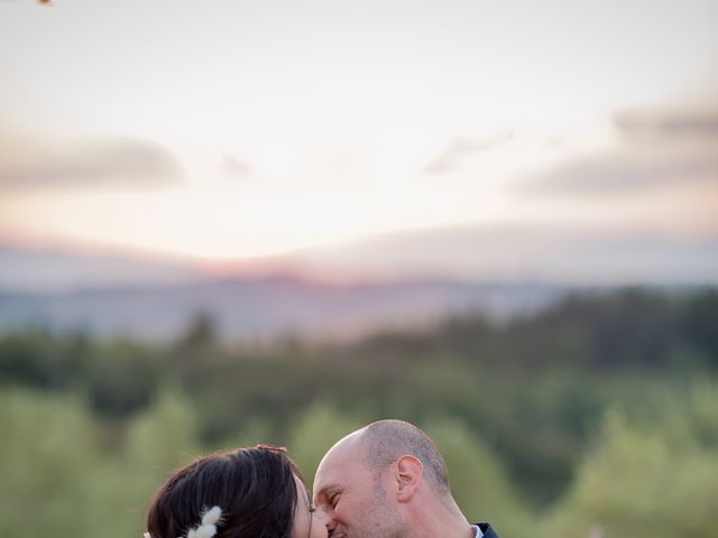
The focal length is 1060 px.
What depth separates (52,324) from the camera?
1766 centimetres

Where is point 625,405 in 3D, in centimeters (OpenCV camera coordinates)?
(441, 225, 1753)

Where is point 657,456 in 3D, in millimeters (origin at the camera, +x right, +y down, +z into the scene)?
(4615, 2901, 16359)

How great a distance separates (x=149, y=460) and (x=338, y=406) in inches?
138

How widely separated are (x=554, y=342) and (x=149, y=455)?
7036 mm

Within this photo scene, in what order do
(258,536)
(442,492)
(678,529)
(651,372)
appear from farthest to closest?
(651,372)
(678,529)
(442,492)
(258,536)

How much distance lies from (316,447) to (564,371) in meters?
4.65

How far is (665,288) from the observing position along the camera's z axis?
18.3 meters

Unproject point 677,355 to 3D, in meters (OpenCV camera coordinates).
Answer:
(5.44, 1.49, 18.12)

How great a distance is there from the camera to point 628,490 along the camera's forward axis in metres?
15.6

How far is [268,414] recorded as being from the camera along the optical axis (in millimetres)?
17781

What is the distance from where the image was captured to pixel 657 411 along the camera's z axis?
1759cm

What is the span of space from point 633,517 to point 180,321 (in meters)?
8.61

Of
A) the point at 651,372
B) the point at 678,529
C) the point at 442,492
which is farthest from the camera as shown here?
the point at 651,372

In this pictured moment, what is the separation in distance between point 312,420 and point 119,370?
377 centimetres

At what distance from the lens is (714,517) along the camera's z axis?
1551 cm

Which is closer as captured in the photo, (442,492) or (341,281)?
(442,492)

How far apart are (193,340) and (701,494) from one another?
8.79m

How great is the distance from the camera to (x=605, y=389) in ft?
58.0

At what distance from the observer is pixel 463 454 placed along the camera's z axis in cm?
1664

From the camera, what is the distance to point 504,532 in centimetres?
1573

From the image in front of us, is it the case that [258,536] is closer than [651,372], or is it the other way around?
[258,536]

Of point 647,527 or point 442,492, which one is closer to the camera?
point 442,492
